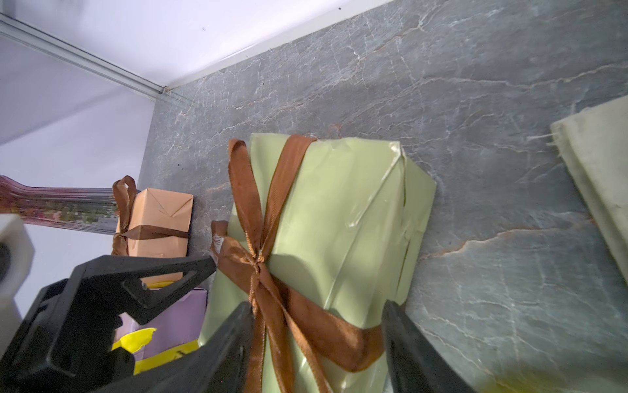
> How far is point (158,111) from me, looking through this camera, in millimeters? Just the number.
568
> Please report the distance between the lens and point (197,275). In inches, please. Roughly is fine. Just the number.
7
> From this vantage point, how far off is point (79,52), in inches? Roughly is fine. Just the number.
20
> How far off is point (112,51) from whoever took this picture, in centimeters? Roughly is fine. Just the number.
49
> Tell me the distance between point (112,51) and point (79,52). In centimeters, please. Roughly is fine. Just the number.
10
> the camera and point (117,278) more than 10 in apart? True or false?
False
